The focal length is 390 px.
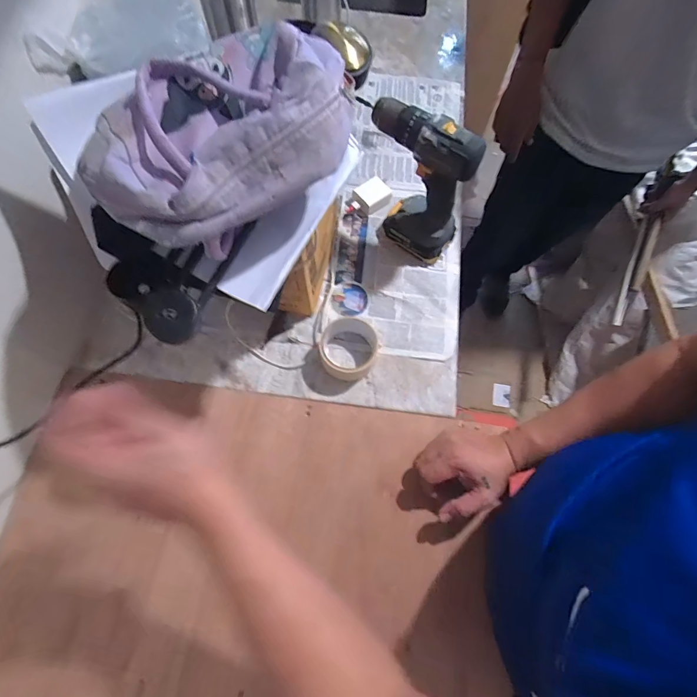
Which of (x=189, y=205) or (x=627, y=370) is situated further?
(x=627, y=370)

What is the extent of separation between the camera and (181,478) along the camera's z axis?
12.09 inches

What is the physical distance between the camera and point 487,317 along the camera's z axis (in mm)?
1607

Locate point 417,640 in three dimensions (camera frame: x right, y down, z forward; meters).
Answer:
(0.090, 0.383, 0.510)

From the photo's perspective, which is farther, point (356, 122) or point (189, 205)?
point (356, 122)

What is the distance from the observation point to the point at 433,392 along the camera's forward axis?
1.950 feet

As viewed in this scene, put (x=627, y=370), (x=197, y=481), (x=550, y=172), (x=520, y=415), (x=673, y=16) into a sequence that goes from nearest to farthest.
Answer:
(x=197, y=481) → (x=627, y=370) → (x=673, y=16) → (x=550, y=172) → (x=520, y=415)

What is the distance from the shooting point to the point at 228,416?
1.887 ft

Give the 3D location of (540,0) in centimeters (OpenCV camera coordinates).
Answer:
(35.9, -64.9, 72.6)

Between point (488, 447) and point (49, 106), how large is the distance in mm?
618

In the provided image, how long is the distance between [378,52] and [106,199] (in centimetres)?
76.9

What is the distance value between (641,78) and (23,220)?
1018mm

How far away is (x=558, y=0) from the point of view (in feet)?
2.409

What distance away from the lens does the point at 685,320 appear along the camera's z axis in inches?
42.73

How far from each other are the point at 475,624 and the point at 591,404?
0.335 metres

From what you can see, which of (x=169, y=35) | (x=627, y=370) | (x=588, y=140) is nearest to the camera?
(x=627, y=370)

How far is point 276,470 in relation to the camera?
0.542 meters

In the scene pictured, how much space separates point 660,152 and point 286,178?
0.918 meters

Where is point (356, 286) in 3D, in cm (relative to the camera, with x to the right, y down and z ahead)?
(1.3, -10.3, 64.9)

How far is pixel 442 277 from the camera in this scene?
2.164ft

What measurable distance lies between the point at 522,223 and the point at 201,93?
1.022 metres

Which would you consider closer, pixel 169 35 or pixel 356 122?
pixel 169 35

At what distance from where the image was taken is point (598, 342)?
4.083ft
